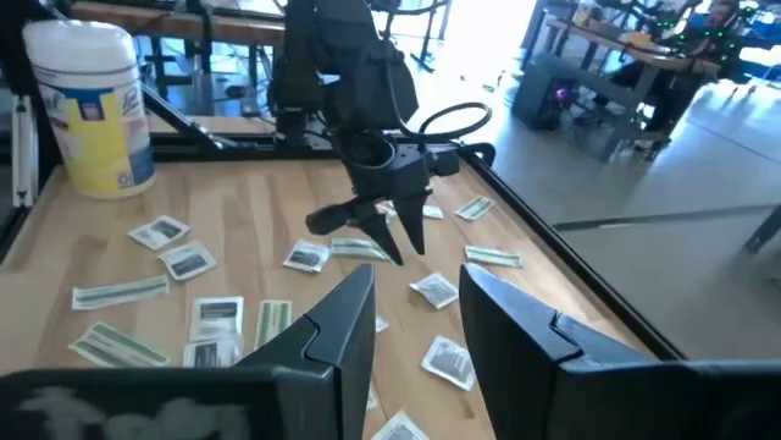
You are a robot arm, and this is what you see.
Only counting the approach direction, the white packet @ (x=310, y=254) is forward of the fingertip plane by 38.9 cm.
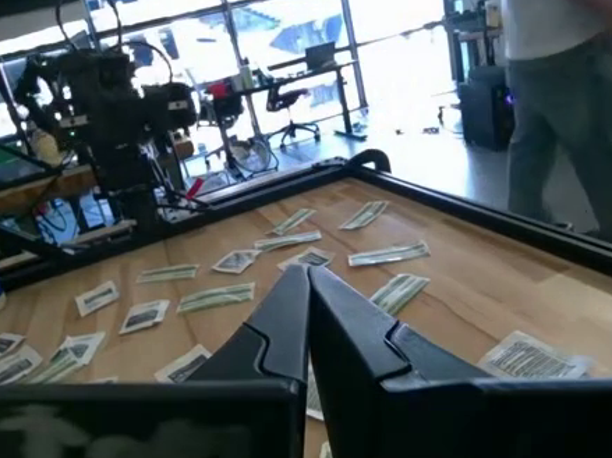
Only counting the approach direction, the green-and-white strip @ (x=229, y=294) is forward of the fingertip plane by 35.3 cm.
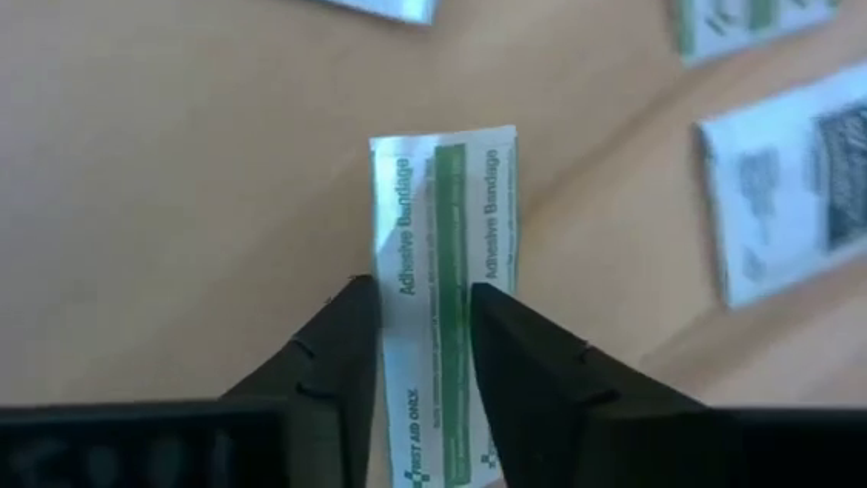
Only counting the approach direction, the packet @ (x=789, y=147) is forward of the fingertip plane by 2.0 cm.
